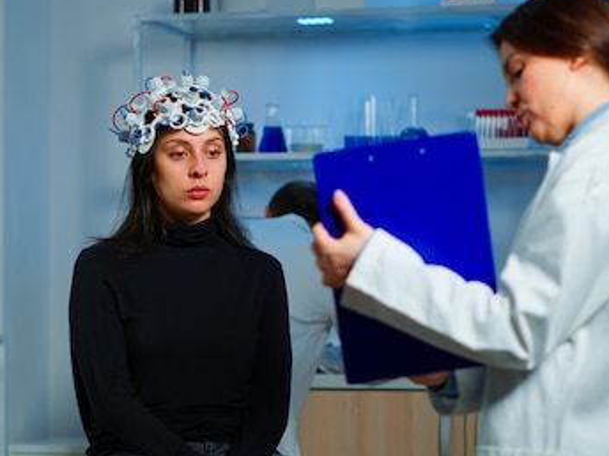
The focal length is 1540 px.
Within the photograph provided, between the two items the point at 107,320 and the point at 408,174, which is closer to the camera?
the point at 408,174

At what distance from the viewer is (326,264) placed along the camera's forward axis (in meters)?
1.91

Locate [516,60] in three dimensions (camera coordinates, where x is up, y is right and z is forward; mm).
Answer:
(214, 270, 1986)

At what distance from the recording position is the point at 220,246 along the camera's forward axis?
2912mm

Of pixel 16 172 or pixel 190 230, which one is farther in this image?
pixel 16 172

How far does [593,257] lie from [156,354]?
45.2 inches

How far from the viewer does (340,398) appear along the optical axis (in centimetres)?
455

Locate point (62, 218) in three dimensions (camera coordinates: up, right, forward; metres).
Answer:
(0.03, -0.81, 5.11)

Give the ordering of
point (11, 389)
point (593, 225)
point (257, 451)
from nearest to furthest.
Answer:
point (593, 225) → point (257, 451) → point (11, 389)

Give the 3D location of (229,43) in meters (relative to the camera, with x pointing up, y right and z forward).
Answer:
(0.61, -0.25, 5.07)

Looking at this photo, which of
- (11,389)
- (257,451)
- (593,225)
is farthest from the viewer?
(11,389)

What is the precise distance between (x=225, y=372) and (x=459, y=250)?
933 mm

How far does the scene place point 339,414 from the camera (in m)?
4.56

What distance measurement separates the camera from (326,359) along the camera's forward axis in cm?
461

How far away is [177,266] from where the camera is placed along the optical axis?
2853mm

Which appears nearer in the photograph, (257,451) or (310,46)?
(257,451)

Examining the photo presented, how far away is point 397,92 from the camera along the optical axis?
4.99 m

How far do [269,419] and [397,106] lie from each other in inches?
89.8

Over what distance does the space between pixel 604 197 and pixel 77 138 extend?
11.4 feet

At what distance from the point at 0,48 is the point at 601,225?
3250mm

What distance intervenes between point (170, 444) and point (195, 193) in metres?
0.48

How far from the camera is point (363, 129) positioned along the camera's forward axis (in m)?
4.88

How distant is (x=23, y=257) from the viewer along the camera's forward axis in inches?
192
